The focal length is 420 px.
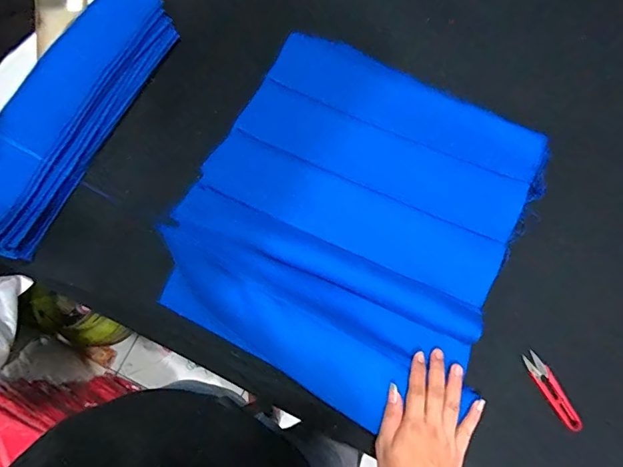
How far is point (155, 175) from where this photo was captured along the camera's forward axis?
1.11 meters

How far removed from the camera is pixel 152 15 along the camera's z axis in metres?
0.65

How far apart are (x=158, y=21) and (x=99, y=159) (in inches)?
18.33

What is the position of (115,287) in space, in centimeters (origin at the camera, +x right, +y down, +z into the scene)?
(-55.3, 15.2, 118.8)

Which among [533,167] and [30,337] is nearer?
[533,167]

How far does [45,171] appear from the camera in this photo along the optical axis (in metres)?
0.58

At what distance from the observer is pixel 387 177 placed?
62.9 centimetres

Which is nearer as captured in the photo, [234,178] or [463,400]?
[463,400]

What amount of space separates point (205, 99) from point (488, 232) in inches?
30.52

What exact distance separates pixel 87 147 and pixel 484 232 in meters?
0.58

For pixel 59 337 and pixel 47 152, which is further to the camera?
pixel 59 337

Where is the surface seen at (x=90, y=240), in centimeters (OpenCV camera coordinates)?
(-57.8, 1.8, 110.0)

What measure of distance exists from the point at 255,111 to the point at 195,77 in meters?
0.48

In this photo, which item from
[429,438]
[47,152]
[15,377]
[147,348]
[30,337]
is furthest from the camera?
[147,348]

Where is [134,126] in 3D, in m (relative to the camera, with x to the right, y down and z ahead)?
(-0.423, -0.256, 1.004)

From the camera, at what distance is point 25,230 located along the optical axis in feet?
1.95

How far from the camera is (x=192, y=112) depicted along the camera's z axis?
41.82 inches

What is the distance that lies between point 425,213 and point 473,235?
0.07 m

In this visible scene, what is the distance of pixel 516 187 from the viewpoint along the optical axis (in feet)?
1.96

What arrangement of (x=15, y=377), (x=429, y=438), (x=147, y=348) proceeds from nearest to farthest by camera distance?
(x=429, y=438)
(x=15, y=377)
(x=147, y=348)

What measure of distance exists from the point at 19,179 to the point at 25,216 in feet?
0.17

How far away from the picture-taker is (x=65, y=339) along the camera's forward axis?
1.21 metres

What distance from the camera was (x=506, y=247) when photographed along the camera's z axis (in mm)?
567
